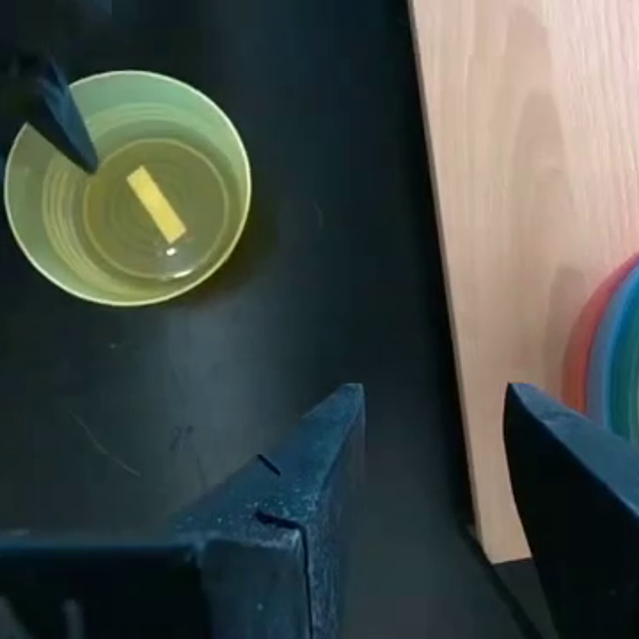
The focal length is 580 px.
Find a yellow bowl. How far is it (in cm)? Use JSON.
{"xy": [125, 231], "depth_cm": 32.8}
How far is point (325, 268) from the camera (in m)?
0.339
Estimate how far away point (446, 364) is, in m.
0.343
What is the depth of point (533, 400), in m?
0.097
